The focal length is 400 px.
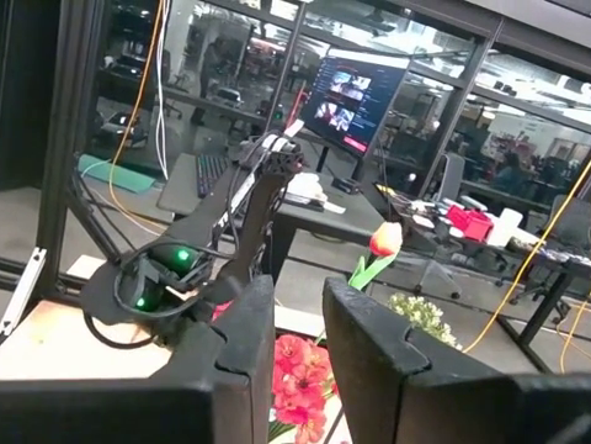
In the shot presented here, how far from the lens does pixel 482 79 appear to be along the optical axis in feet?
11.71

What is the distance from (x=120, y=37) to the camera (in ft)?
10.72

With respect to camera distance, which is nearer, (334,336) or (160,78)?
(334,336)

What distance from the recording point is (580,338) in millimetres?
3576

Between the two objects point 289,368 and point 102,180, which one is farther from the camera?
point 102,180

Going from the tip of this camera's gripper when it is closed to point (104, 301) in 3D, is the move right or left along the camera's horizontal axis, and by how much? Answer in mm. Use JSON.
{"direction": "left", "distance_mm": 203}

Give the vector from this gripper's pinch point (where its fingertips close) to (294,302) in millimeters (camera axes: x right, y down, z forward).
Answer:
(-12, 505, 2490)

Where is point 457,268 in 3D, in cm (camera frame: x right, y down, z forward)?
(147.2, 42.4, 376.1)

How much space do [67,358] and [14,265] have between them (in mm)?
250

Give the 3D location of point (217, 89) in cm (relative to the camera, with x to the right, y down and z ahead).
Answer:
(-69.7, -117.1, 348.3)

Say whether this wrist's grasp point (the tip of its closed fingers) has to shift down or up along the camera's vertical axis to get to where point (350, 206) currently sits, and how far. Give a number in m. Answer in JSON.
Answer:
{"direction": "up", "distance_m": 0.075}

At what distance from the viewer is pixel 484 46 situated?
343.2 cm

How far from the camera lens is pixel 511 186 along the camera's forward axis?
12.654 ft

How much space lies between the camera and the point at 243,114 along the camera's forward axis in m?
3.55

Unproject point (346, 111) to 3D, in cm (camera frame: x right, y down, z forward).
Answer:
(16.6, -36.5, 133.7)

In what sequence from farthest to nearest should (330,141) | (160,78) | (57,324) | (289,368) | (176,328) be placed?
(160,78), (330,141), (57,324), (176,328), (289,368)

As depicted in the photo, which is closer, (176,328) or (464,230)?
(176,328)

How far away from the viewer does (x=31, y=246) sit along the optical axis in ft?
6.87

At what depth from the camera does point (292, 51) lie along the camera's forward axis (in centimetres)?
340.2

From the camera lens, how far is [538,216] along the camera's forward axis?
3.85 meters

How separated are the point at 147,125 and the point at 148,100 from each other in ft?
0.70

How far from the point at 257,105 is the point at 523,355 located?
2.87 meters

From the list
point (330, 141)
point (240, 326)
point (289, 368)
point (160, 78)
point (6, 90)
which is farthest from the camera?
point (160, 78)

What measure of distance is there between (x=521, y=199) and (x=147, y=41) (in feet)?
12.06

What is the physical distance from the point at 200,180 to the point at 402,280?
240.3cm

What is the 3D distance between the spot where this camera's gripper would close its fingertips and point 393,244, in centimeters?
37.9

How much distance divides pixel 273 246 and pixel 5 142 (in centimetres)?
215.6
